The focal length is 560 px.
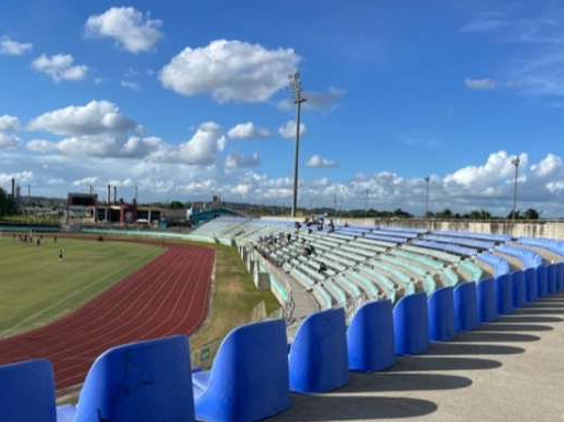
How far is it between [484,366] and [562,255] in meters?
14.3

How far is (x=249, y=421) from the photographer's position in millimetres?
4774

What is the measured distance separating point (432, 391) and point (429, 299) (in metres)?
2.61

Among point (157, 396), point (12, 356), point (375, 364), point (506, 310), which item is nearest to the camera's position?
point (157, 396)

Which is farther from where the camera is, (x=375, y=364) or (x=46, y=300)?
(x=46, y=300)

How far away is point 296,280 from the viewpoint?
97.7ft

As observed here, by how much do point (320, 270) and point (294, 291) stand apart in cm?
486

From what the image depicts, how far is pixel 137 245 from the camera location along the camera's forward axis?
7042 centimetres

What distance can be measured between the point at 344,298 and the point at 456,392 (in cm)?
1359

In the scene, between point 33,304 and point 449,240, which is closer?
point 33,304

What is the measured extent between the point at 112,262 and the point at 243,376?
149 ft

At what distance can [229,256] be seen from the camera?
56752 millimetres

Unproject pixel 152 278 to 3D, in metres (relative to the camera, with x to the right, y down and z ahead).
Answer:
(-8.74, 4.57, 37.57)

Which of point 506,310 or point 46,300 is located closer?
point 506,310

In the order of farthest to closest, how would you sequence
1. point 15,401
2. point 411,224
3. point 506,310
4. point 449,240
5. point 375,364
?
point 411,224, point 449,240, point 506,310, point 375,364, point 15,401

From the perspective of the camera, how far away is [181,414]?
4.21m

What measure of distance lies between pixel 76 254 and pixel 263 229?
25.9 m

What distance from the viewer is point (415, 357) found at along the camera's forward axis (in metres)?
7.15

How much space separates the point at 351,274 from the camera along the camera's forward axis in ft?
79.4

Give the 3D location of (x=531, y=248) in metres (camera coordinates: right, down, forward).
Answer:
(10.03, 1.53, 22.66)

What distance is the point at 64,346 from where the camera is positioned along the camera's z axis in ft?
61.2

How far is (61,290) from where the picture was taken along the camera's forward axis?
3049 cm

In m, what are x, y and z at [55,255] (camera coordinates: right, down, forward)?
(-20.73, 4.09, 50.94)
